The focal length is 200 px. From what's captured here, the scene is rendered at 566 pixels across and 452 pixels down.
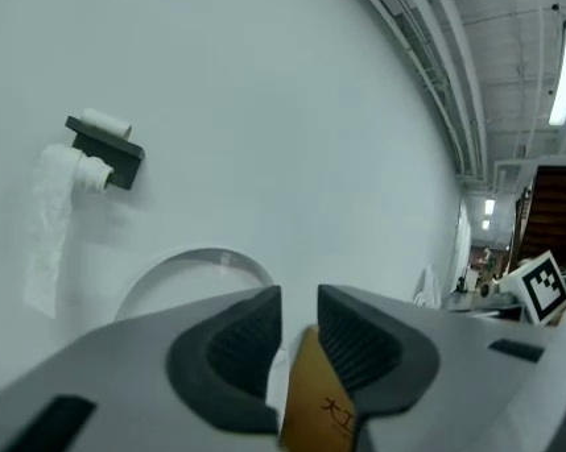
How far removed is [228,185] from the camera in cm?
55.3

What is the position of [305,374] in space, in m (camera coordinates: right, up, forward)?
(0.084, -0.639, 0.770)

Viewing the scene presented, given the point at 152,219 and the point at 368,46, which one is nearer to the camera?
the point at 152,219

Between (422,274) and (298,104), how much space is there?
6.676 ft

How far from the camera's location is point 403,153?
1.176 meters

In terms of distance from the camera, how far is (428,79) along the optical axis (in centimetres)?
113.4

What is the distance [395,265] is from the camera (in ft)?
4.240

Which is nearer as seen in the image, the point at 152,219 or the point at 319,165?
the point at 152,219

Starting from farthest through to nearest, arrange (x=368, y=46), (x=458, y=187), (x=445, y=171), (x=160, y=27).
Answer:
(x=458, y=187), (x=445, y=171), (x=368, y=46), (x=160, y=27)

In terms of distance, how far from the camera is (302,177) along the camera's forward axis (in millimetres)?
698

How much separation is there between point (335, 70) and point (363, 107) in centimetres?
25.2

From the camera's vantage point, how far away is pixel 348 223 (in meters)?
0.894

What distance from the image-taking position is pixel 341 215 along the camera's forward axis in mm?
852

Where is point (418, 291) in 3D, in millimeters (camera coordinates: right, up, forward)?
(1368, -727, 1786)

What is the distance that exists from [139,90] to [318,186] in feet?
2.154

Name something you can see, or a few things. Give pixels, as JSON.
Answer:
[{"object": "distant brown box", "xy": [323, 423]}]

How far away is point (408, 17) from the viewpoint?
0.762m

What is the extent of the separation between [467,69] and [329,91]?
138.0 cm
